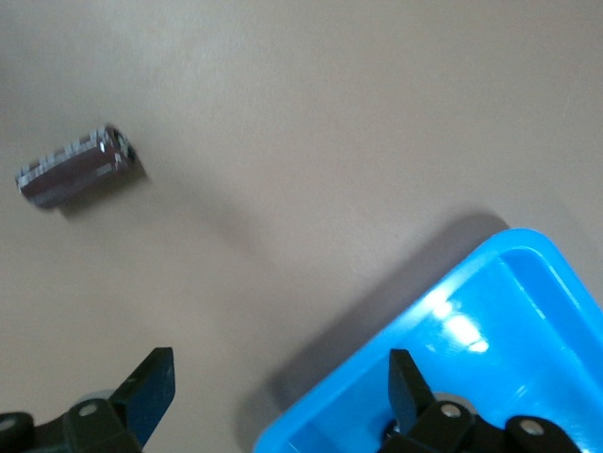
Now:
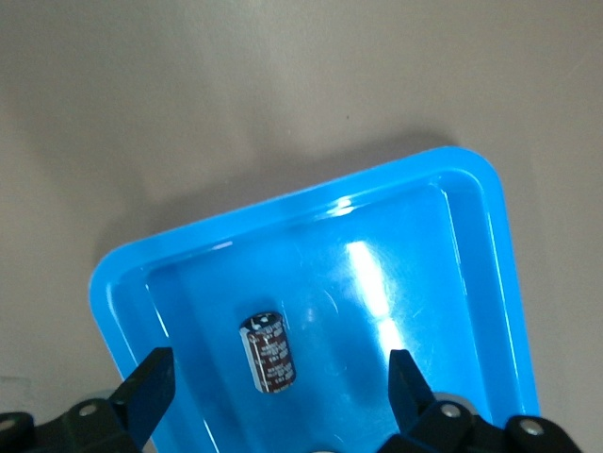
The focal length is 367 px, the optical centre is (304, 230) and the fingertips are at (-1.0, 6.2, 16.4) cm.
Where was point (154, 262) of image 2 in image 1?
[294, 430]
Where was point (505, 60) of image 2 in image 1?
[505, 131]
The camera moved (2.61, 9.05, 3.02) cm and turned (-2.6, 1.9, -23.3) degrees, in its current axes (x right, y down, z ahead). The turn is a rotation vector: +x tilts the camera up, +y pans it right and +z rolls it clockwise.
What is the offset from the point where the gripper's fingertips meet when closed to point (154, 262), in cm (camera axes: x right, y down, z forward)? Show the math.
In image 1: (294, 430)
Lens distortion: small
Corrected for the turn = (294, 430) rotated by (2.6, -1.9, 23.3) degrees = (209, 388)
Shift in y = 388 - 262 = 126 px
Pixels from centre = 388 - 230 = 158 px
Depth = (focal length · move down - pixels from centre · move ahead) / shift = (367 · 9.05 - 158 · 3.02) / 126 = (3321.35 - 477.16) / 126 = 2844.19 / 126 = 22.6 cm
Right of the camera = (x - centre x) · depth / focal length = (154 - 304) · 22.6 / 367 = -9.2 cm
Down from the camera = (y - centre y) · depth / focal length = (262 - 230) · 22.6 / 367 = 2.0 cm
Offset = (right, down, depth) - fingertips = (-9.2, 2.0, 22.6) - (-1.0, 6.2, 16.4) = (-8.2, -4.2, 6.2) cm
Between the fingers? no
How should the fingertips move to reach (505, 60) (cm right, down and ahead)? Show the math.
In image 1: (505, 131)
Lens distortion: small
Corrected for the turn = (505, 131) rotated by (2.6, -1.9, 23.3) degrees = (517, 200)
Shift in y = 200 - 60 = 140 px
Pixels from centre = 200 - 230 = -30 px
Depth = (focal length · move down - pixels from centre · move ahead) / shift = (367 · 9.05 - (-30) · 3.02) / 140 = (3321.35 - (-90.6)) / 140 = 3411.95 / 140 = 24.4 cm
Right of the camera ≈ 13.6 cm
Down from the camera ≈ -11.4 cm
Offset = (right, down, depth) - fingertips = (13.6, -11.4, 24.4) - (-1.0, 6.2, 16.4) = (14.6, -17.6, 8.0) cm
Between the fingers? no
